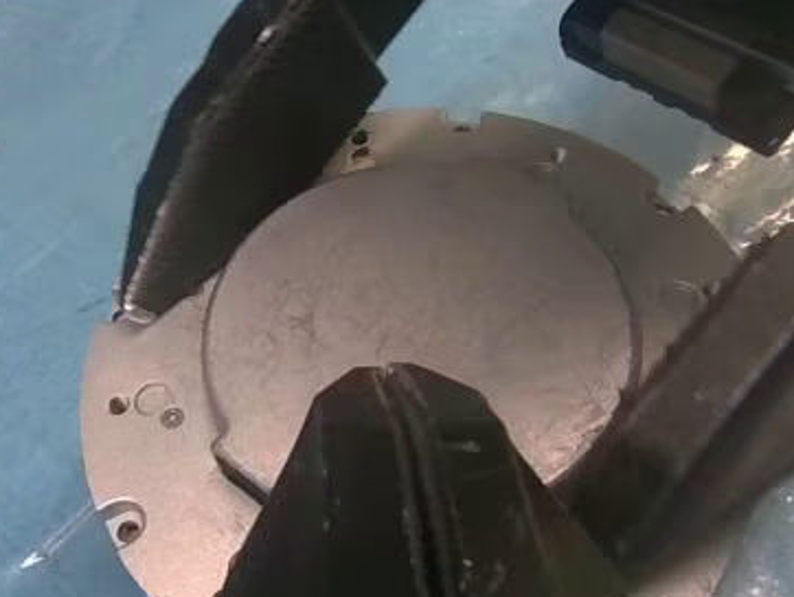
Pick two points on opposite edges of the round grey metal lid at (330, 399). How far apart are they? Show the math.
Actual size: about 9.1 cm
Edges: (125, 561), (631, 164)
Size in the image = sqrt((631 - 125)^2 + (561 - 164)^2) = 643 px
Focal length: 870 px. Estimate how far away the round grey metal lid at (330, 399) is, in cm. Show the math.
Depth = focal length * actual size / size in the image = 870 * 9.1 / 643 = 12.3 cm
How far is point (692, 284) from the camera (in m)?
0.11
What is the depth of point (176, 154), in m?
0.12
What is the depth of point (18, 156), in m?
0.21
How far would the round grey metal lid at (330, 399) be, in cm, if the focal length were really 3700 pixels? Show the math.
Depth = focal length * actual size / size in the image = 3700 * 9.1 / 643 = 52.4 cm
